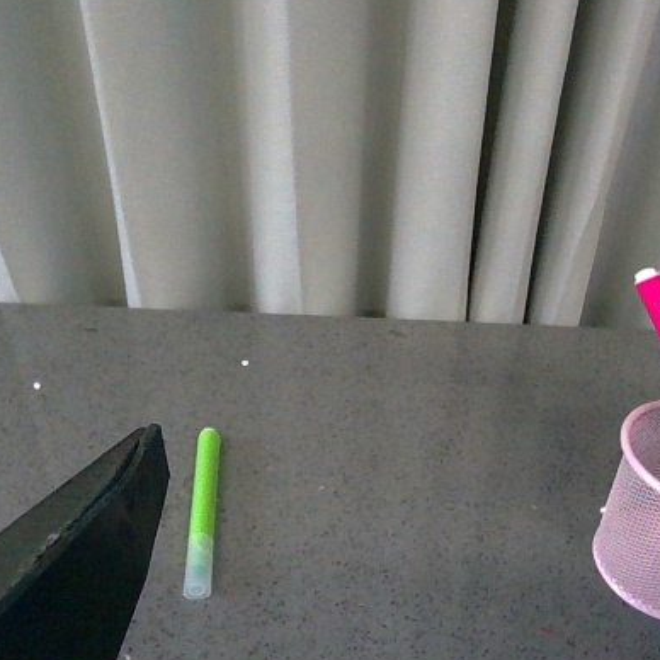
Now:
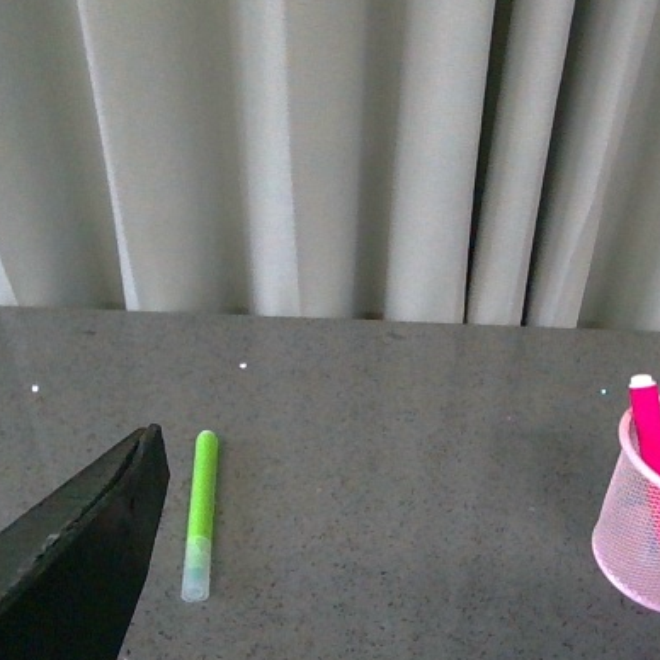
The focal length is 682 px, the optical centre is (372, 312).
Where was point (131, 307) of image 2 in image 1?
[133, 304]
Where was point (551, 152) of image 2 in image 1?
[555, 150]
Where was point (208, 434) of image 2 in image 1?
[210, 432]
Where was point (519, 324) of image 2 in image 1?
[522, 321]
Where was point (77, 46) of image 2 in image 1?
[79, 43]
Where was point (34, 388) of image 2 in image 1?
[36, 385]
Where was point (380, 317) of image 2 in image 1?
[382, 314]
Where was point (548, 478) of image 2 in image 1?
[550, 477]
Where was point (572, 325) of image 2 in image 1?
[574, 323]
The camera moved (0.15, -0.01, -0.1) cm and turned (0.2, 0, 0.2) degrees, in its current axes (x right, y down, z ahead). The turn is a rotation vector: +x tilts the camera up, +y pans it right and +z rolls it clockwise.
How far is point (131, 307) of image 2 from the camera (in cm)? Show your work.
Match in image 1: (133, 304)
Lens distortion: small
Without the rotation = (133, 304) rotated by (-0.2, 0, -0.2) degrees = (133, 307)
Shift in x = 133 − 131 = 2 px, too small to triangulate
Depth by eye ≈ 66.1 cm
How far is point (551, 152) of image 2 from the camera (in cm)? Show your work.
Match in image 1: (555, 150)
Lens distortion: small
Without the rotation = (555, 150) rotated by (-0.2, 0, -0.2) degrees = (554, 152)
Shift in x = 554 − 551 = 3 px, too small to triangulate
Depth by eye ≈ 58.8 cm
